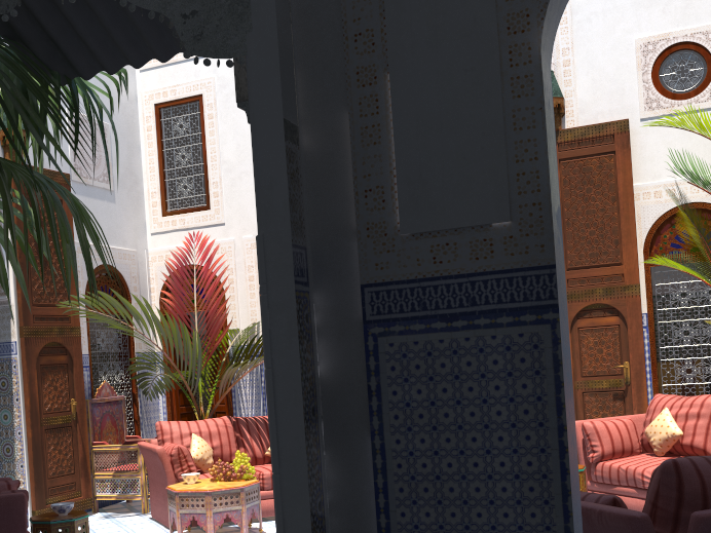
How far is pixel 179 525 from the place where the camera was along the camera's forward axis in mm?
5077

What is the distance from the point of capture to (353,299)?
219 centimetres

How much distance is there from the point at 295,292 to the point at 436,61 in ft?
2.03

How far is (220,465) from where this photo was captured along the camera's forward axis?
5.40 m

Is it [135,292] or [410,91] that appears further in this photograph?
[135,292]

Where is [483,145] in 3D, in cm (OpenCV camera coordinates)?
(29, -27, 210)

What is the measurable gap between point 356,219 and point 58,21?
1604 mm

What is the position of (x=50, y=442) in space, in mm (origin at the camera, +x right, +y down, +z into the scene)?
(-2141, 1228, 6110)

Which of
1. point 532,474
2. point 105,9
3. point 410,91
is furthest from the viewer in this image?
point 105,9

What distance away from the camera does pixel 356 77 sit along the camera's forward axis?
7.29 ft

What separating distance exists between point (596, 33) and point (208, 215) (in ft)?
10.7

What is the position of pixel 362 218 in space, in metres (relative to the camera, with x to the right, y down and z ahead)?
(0.01, -0.11, 2.19)

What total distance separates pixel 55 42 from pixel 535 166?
1.95m

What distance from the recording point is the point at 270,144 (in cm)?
197

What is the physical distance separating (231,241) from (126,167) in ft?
3.62

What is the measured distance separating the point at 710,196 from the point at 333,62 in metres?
4.71

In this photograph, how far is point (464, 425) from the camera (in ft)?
6.78

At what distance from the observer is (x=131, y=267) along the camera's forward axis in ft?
24.5

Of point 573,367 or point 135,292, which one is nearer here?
point 573,367

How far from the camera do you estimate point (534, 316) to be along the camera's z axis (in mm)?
2035

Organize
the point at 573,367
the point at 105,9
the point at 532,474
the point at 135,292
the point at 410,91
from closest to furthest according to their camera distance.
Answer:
the point at 532,474 < the point at 410,91 < the point at 105,9 < the point at 573,367 < the point at 135,292

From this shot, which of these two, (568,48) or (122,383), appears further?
(122,383)

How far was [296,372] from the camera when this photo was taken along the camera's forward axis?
1910 mm
